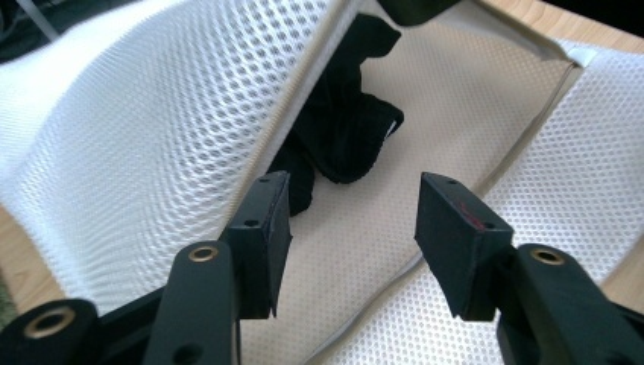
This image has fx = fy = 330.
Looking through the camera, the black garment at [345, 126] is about 235mm away.
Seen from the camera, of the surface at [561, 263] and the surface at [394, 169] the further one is the surface at [394, 169].
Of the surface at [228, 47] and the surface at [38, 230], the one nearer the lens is the surface at [228, 47].
